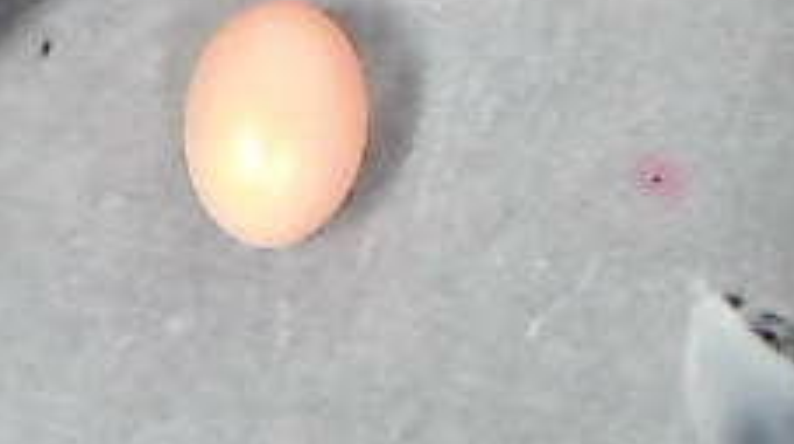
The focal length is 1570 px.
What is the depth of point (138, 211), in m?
0.392
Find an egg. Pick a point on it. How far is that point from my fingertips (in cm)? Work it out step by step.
Where the fingertips would meet: pixel (187, 327), depth ≈ 13.4 cm
Egg: pixel (274, 120), depth ≈ 35.3 cm
Forward = object depth - fingertip depth = 35.3 - 13.4 = 21.9 cm
Right of the fingertips ≈ 1.9 cm
Down from the fingertips ≈ -0.4 cm
Total distance = √(forward² + right² + down²) = √(21.9² + 1.9² + (-0.4)²) = 22.0 cm
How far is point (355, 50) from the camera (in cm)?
37.1
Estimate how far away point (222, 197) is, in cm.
35.8
